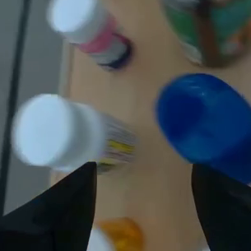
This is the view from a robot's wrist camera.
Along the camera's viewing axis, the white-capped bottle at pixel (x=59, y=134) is 15.3 cm out.
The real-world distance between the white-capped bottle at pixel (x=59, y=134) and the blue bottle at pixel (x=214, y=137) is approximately 8.5 cm.
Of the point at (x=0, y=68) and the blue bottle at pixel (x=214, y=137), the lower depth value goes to the blue bottle at pixel (x=214, y=137).
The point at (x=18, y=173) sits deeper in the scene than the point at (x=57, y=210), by 134.5 cm.
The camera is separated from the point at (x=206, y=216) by 9.3 cm.
